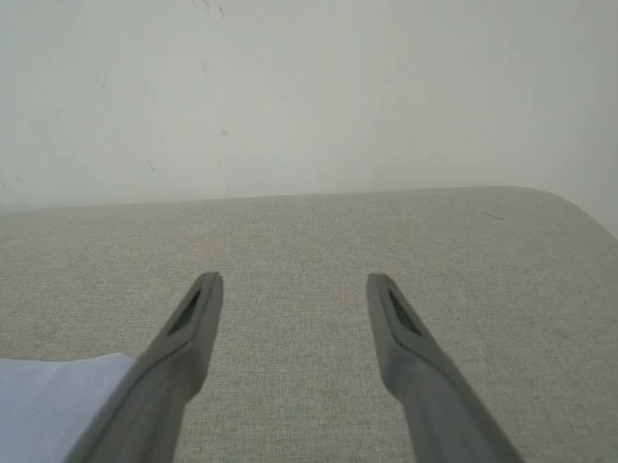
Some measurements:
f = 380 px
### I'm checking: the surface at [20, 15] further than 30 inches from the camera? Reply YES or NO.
NO

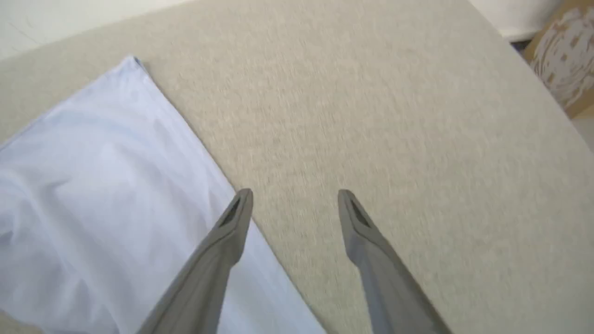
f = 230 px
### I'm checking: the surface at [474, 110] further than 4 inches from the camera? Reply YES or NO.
YES

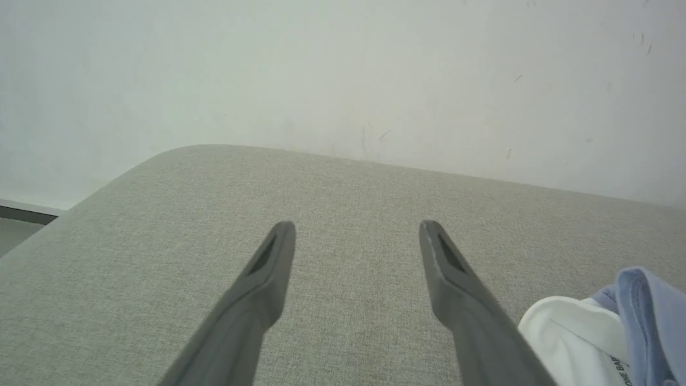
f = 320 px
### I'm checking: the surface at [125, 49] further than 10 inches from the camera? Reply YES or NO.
YES

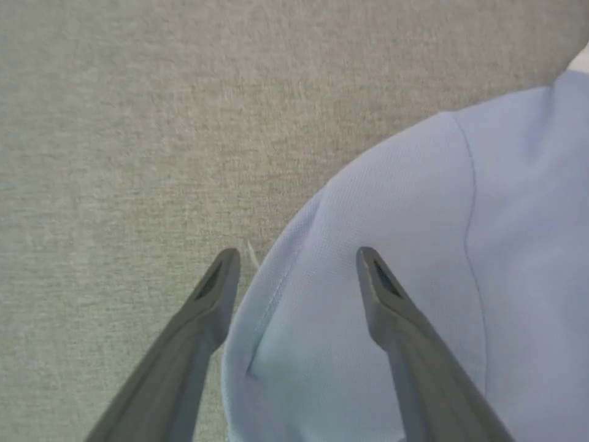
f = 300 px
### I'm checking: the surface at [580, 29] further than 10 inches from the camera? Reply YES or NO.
NO

